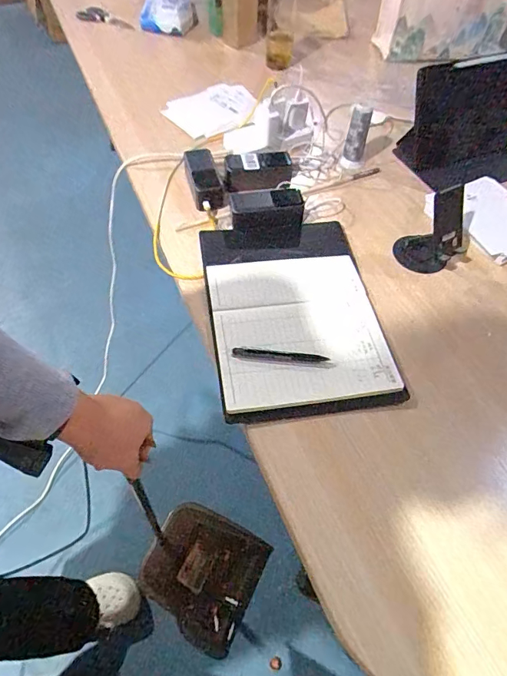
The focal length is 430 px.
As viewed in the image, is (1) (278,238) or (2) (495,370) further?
(1) (278,238)

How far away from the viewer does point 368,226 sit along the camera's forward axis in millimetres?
839

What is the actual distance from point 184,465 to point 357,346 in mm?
890

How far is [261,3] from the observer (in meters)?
1.35

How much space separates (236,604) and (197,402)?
602 millimetres

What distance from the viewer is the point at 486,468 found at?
1.845ft

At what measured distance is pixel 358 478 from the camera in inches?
21.35

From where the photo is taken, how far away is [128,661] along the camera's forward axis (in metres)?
1.03

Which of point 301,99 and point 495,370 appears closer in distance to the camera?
point 495,370

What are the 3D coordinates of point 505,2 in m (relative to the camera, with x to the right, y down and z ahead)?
(0.690, -0.917, 1.188)

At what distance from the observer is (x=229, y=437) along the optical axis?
136.7cm

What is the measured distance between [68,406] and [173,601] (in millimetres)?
940

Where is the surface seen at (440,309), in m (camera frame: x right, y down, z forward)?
(0.305, -0.046, 0.709)

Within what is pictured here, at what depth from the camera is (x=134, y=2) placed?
157.3 centimetres

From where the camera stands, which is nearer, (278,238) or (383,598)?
(383,598)

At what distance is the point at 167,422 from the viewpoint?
1.43 metres

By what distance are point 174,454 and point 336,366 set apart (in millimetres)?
895

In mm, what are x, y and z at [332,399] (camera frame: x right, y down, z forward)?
(110, 86, 605)

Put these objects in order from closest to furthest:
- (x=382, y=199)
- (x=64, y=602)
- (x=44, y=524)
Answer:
1. (x=382, y=199)
2. (x=64, y=602)
3. (x=44, y=524)

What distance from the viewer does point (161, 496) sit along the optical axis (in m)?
1.33

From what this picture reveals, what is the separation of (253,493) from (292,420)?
814mm

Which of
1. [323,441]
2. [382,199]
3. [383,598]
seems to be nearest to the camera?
[383,598]

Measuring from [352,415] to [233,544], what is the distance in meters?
0.77
